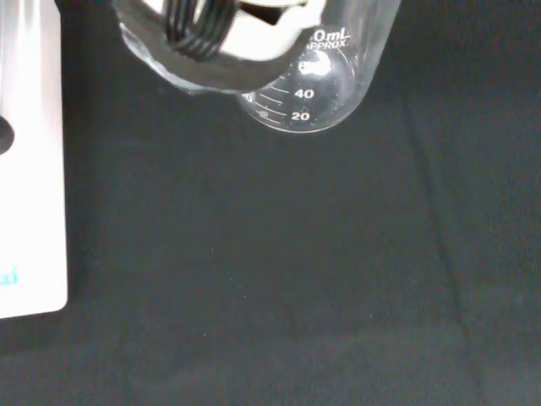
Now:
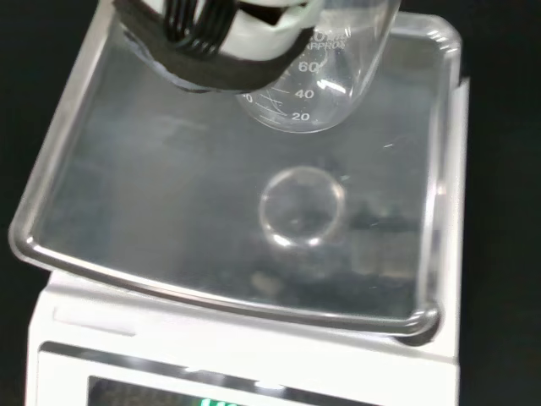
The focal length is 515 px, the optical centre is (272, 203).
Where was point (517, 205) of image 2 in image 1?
[99, 64]
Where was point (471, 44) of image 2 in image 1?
out of view
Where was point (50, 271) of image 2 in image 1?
out of view
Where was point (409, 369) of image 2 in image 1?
[4, 174]
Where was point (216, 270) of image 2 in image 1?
out of view
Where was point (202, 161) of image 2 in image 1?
out of view
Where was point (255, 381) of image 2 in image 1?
out of view
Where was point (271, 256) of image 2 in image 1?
out of view
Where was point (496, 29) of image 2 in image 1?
out of view
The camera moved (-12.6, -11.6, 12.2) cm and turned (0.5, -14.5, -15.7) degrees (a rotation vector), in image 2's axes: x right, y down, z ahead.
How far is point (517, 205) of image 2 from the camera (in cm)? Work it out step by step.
In image 1: (99, 64)
Lens distortion: small
Without the rotation = (99, 64) rotated by (-0.5, 14.5, 15.7) degrees = (275, 52)
Shift in x = 275 - 517 = -242 px
Pixels from centre = 275 - 272 = 3 px
Depth = (focal length * move right - pixels from centre * move ahead) / shift = (515 * (-12.6) - 3 * 12.2) / (-242) = (-6489 - 36.6) / (-242) = -6525.6 / (-242) = 27.0 cm
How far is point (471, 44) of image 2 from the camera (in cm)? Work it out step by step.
In image 1: out of view, so can't triangulate
Depth ≈ 27.6 cm
